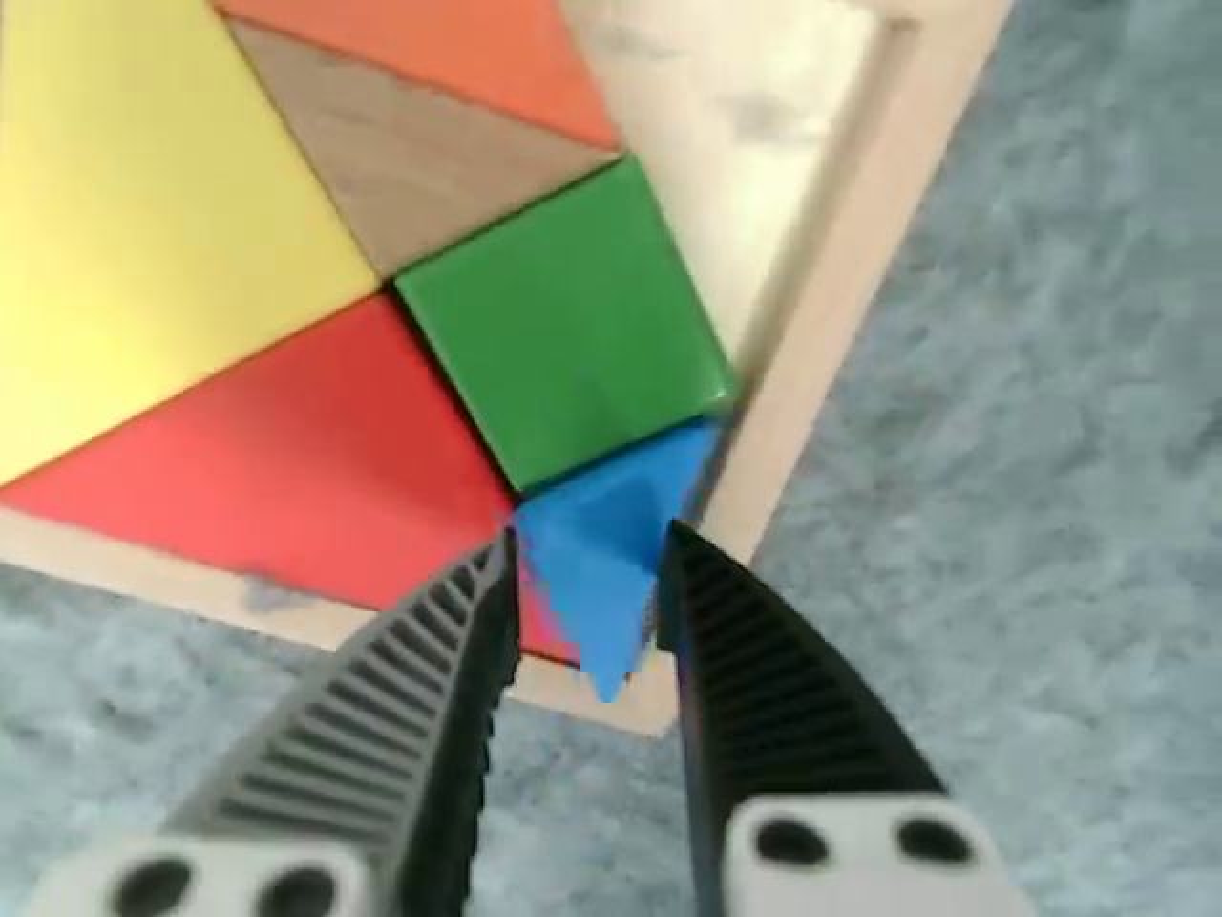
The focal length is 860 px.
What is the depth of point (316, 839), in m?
0.077
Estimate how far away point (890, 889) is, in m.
0.068
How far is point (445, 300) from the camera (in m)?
0.115
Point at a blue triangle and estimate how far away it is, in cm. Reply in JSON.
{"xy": [592, 530], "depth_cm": 12.2}
